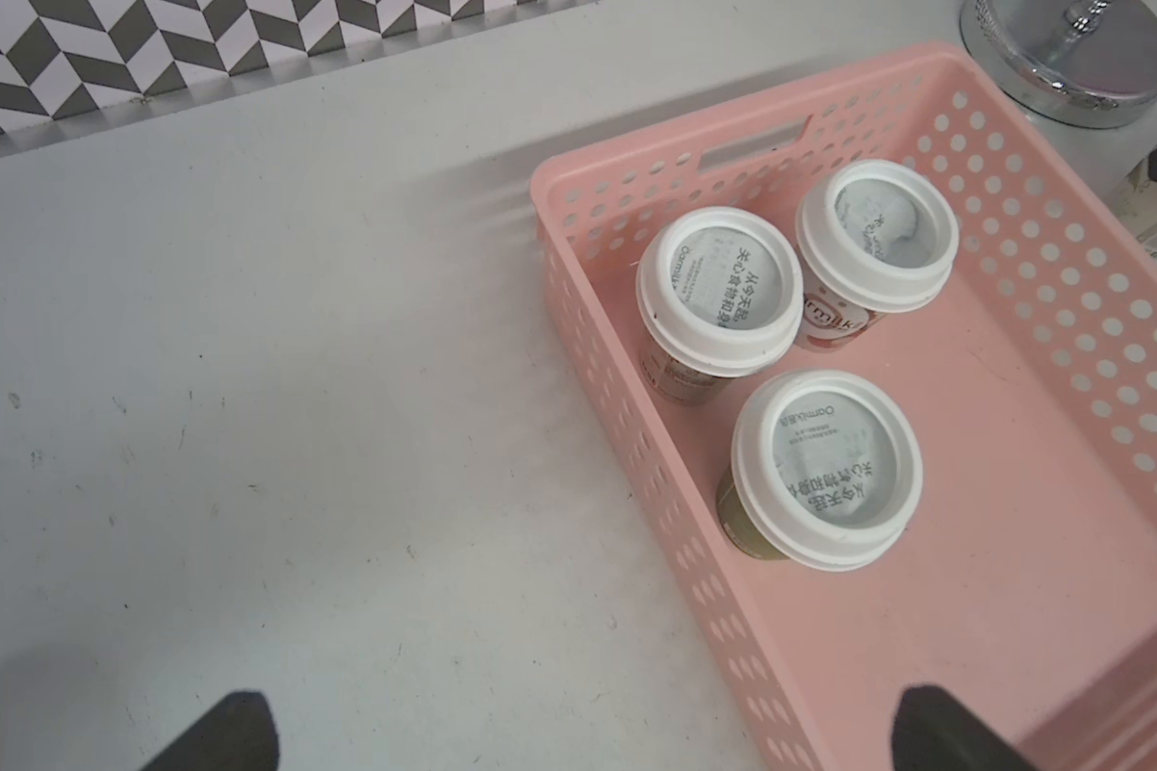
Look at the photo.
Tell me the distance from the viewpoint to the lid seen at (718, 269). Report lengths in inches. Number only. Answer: 11.3
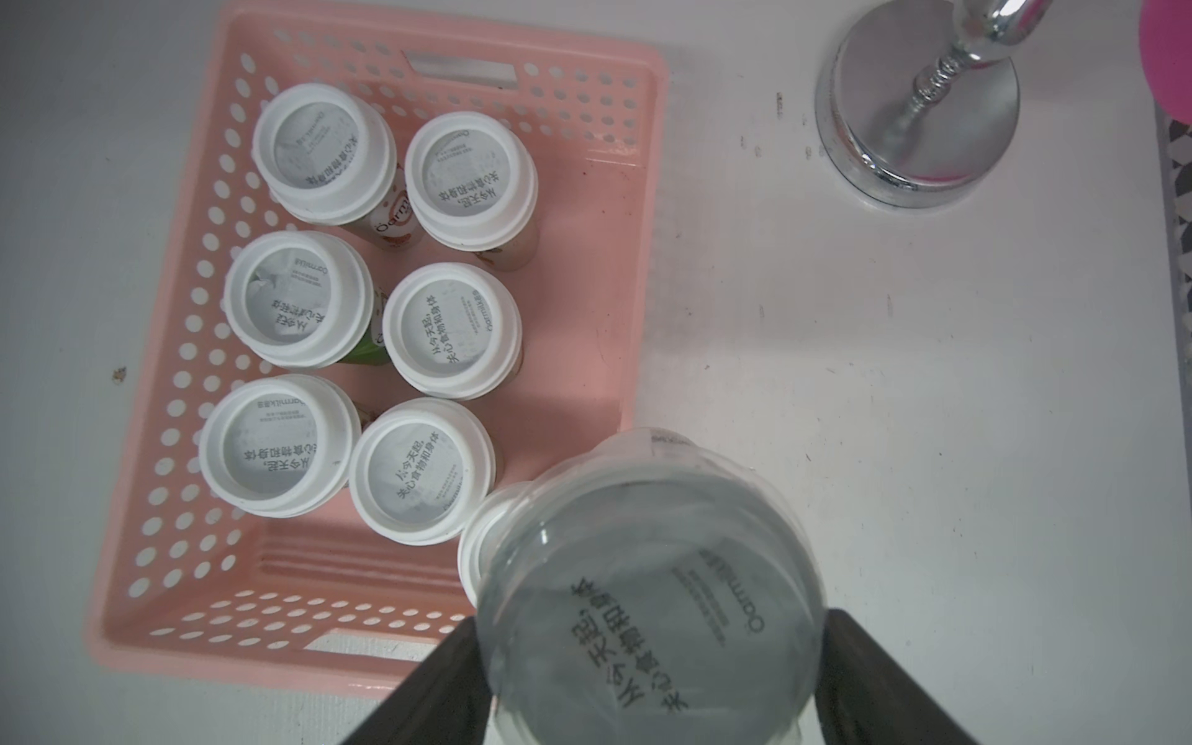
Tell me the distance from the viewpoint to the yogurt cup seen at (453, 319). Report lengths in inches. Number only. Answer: 9.3
